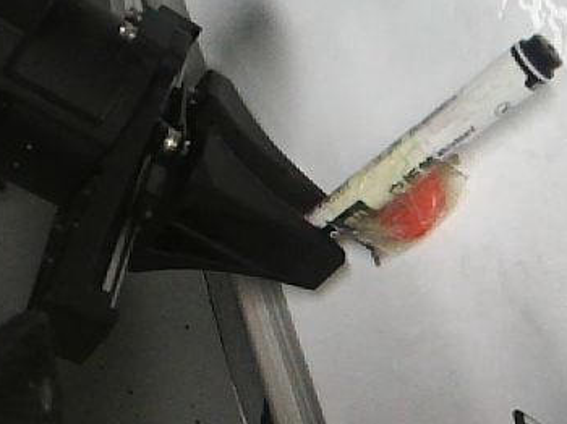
The range from the camera to the point at 49,80 is 221 mm.
Taking depth into account, the point at 107,209 and the point at 506,309 are 128 mm apart.
From the lens, the point at 5,41 is about 217 mm away.
